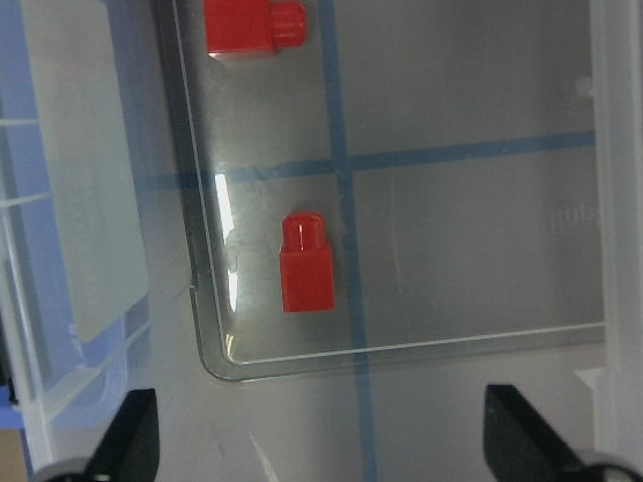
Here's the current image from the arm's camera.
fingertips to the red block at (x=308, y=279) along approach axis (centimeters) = 15.7
